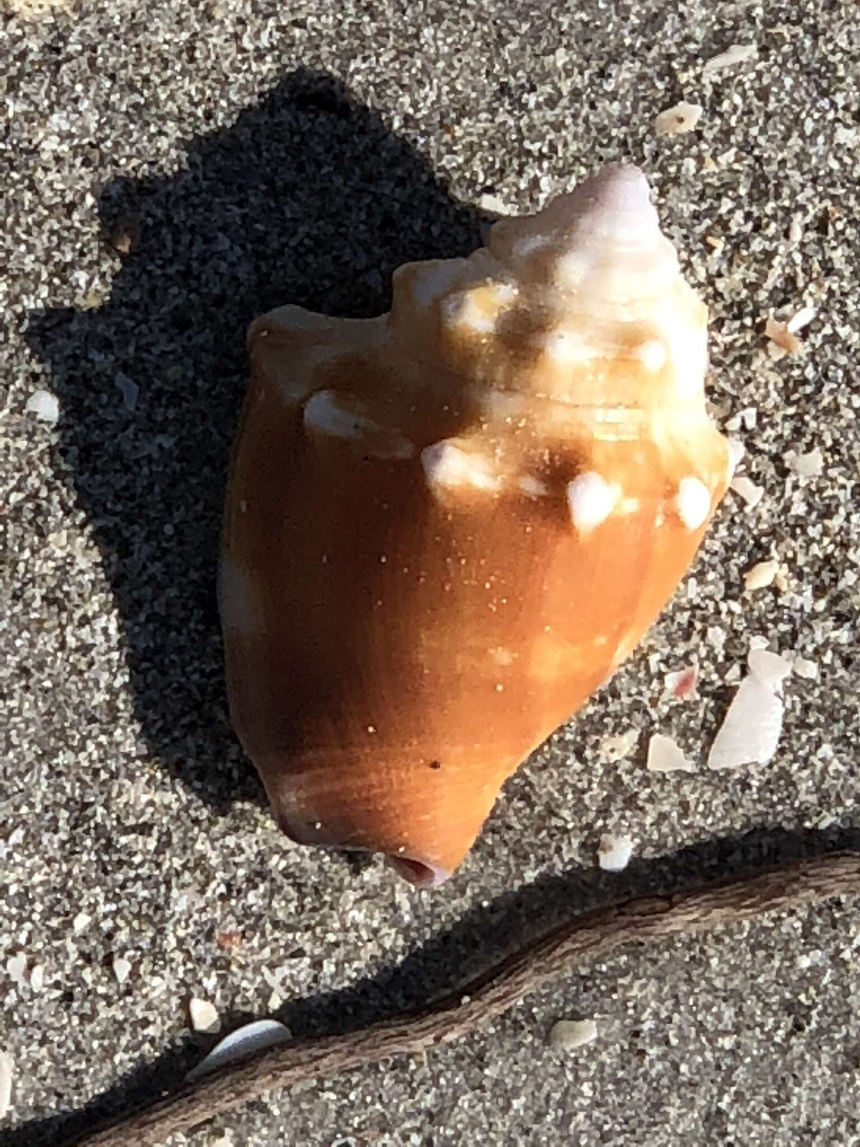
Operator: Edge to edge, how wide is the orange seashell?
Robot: 4.2 centimetres.
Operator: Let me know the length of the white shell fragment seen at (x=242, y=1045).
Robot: 1.1 centimetres.
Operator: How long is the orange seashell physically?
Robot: 6.9 centimetres.
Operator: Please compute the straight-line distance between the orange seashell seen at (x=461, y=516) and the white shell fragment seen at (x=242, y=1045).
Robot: 6.2 centimetres.
